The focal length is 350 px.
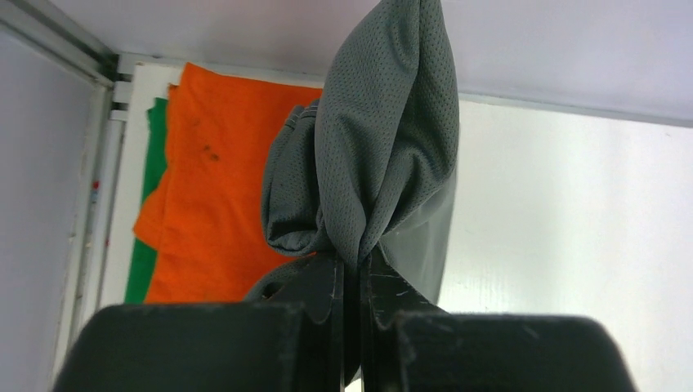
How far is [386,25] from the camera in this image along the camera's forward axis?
0.101m

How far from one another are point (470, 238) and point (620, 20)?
0.206 metres

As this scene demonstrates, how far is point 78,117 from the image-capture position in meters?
0.346

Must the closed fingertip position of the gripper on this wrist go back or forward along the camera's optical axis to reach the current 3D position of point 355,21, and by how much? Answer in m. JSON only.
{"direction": "forward", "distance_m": 0.111}

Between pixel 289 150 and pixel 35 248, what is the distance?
32.7 cm

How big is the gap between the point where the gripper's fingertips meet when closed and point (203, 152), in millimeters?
195

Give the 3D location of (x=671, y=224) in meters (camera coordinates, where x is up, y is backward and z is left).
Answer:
(-0.029, -0.365, -0.333)

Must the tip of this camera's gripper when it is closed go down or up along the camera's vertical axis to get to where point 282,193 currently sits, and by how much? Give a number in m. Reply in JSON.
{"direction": "up", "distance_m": 0.020}

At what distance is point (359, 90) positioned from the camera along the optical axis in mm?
106

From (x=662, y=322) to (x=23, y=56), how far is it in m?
0.636

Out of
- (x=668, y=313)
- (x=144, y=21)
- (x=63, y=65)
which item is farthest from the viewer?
(x=668, y=313)

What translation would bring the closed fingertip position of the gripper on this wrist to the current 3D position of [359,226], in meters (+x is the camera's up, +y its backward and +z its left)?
(0.010, 0.042, -0.002)

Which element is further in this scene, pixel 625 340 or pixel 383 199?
pixel 625 340

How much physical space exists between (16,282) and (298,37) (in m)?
0.317

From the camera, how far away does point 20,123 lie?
286 millimetres

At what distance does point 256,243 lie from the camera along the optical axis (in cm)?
28.5

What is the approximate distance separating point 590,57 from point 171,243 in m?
0.361

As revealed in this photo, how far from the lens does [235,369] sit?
0.030m

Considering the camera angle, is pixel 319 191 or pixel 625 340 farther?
pixel 625 340

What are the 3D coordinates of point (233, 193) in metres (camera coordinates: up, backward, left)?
(0.002, -0.290, 0.098)

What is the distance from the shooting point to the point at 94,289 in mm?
337

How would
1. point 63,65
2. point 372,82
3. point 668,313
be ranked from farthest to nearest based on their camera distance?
point 668,313 > point 63,65 > point 372,82

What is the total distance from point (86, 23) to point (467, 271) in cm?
41.1

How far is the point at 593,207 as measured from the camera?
36.0 centimetres

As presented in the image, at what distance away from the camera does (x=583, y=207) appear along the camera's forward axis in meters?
0.359

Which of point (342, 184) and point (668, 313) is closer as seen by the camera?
point (342, 184)

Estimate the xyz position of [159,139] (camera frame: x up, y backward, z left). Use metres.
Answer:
(0.049, -0.304, 0.167)
